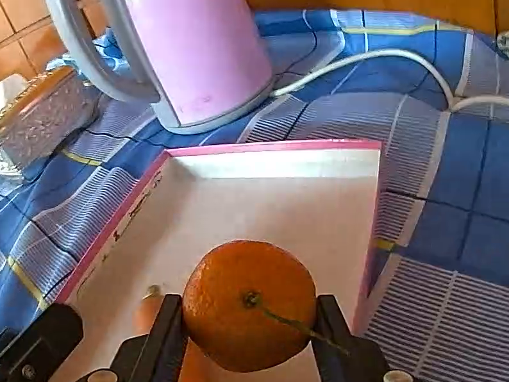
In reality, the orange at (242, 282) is 39 mm wide.
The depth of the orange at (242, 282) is 110 mm.
